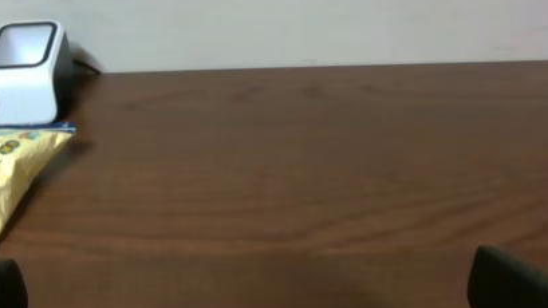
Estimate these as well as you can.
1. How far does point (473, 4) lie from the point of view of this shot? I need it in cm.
Point (473, 4) has a depth from the camera of 58.5 centimetres.
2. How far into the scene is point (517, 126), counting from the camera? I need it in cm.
The camera is separated from point (517, 126) by 48.2 centimetres.
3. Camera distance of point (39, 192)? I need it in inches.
Point (39, 192) lies at roughly 14.8 inches from the camera.
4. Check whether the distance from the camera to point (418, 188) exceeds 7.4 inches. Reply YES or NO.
YES.
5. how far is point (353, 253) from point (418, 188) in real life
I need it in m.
The real-world distance between point (418, 188) and point (353, 253) is approximately 0.104 metres.
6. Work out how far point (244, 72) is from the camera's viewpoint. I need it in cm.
In camera coordinates, point (244, 72) has a depth of 59.8 centimetres.
